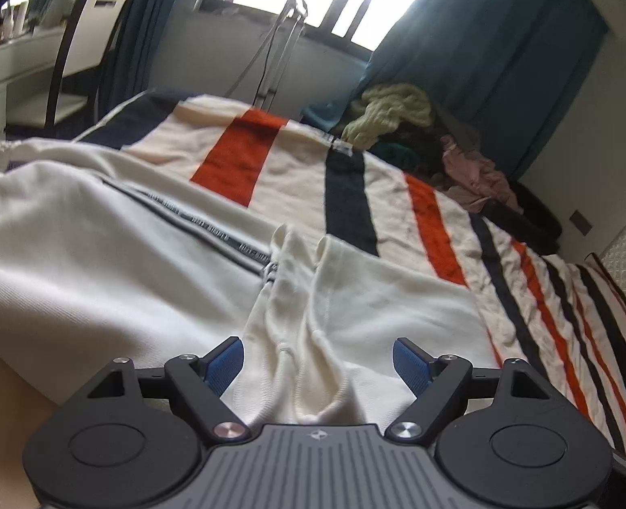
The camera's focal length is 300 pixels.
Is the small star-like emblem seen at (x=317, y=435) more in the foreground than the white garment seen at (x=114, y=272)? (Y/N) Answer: Y
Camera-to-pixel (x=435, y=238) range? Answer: Estimated at 23.2 in.
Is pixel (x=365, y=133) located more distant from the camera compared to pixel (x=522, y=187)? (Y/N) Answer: N
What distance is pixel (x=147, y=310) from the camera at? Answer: That's 7.7 in.
